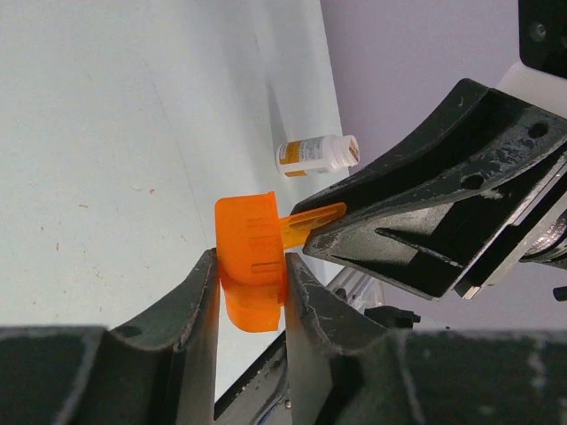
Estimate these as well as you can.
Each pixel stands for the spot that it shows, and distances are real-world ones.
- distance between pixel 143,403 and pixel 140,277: 30 cm
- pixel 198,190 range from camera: 40 cm
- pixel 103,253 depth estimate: 30 cm
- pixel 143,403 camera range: 5 cm
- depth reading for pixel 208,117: 42 cm
